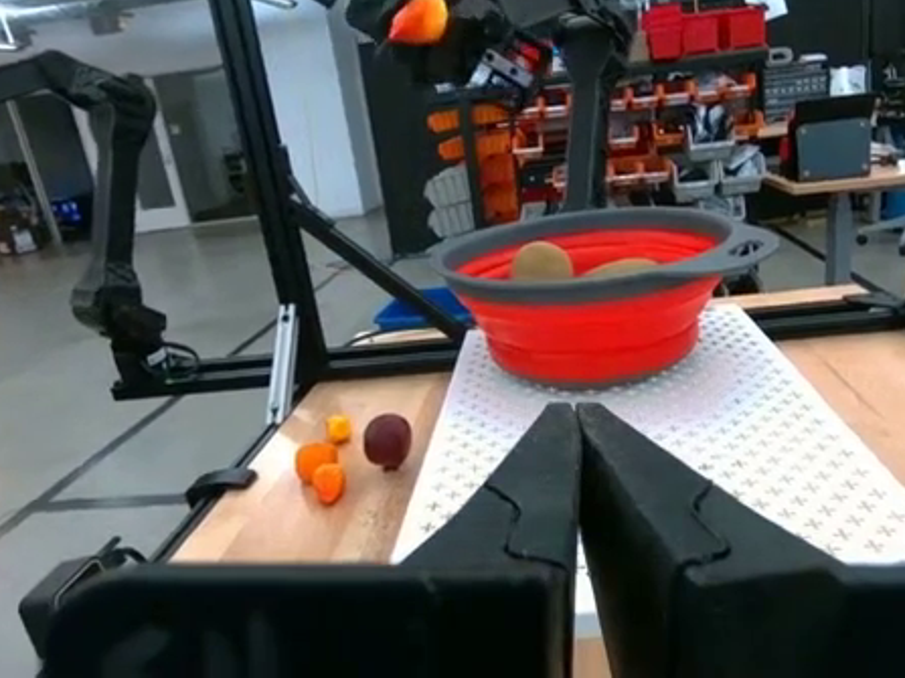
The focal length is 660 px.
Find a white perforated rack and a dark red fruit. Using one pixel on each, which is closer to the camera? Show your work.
White perforated rack: at (731, 411), depth ≈ 35.6 cm
Dark red fruit: at (389, 434), depth ≈ 59.7 cm
Depths: 35.6 < 59.7
Closer to the camera: white perforated rack
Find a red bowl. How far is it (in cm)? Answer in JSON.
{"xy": [582, 332], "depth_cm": 36.5}
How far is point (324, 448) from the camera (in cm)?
61.6
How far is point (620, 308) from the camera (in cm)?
35.4
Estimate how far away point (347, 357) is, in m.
0.894
